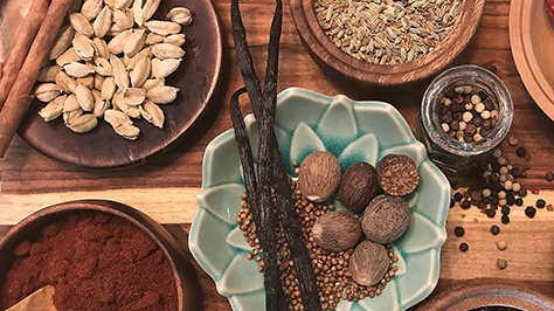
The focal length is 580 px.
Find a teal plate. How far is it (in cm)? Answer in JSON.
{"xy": [351, 149], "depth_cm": 30.6}
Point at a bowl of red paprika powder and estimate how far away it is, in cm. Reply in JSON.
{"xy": [96, 303], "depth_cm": 28.4}
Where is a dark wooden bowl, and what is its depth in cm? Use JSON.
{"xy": [186, 77], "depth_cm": 29.9}
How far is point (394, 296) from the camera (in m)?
0.29
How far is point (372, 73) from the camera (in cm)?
27.9
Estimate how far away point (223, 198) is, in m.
0.30
